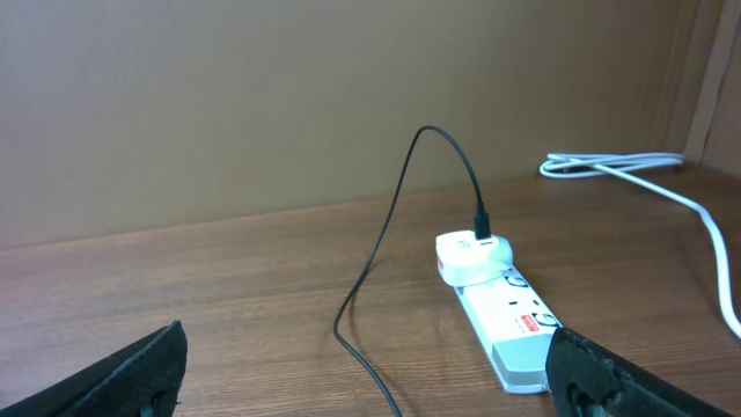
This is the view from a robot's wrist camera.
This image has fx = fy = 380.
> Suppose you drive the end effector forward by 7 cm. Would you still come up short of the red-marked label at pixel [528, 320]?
yes
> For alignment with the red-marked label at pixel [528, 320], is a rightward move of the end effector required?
yes
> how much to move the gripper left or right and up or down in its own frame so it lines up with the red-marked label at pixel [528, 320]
13.1 cm right, 14.0 cm down
